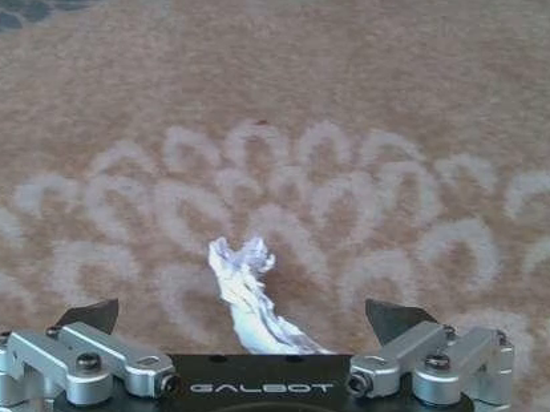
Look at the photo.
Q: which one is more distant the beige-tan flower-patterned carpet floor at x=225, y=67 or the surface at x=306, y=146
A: The beige-tan flower-patterned carpet floor at x=225, y=67.
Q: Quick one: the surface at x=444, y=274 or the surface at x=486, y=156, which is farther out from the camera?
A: The surface at x=486, y=156.
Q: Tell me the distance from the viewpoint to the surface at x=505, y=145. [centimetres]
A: 34.2 cm.
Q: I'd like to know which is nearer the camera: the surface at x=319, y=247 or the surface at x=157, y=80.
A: The surface at x=319, y=247.
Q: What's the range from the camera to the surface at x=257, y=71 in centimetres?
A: 40.0 cm.
